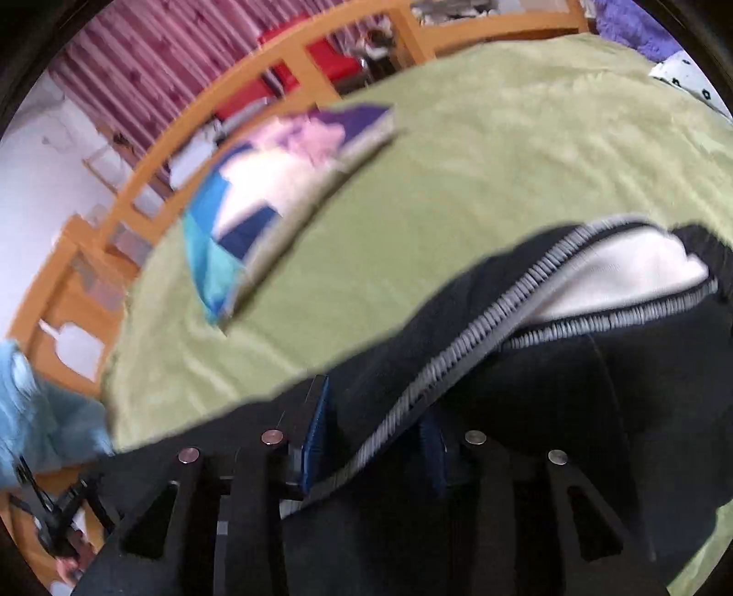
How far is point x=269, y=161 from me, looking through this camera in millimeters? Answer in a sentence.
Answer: The scene depth at point x=269, y=161 is 281 millimeters.
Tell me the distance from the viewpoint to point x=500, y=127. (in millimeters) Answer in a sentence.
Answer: In this image, the depth of point x=500, y=127 is roughly 263 millimeters.
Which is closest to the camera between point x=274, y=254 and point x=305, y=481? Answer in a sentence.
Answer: From the camera's viewpoint, the closer of point x=274, y=254 and point x=305, y=481 is point x=305, y=481.
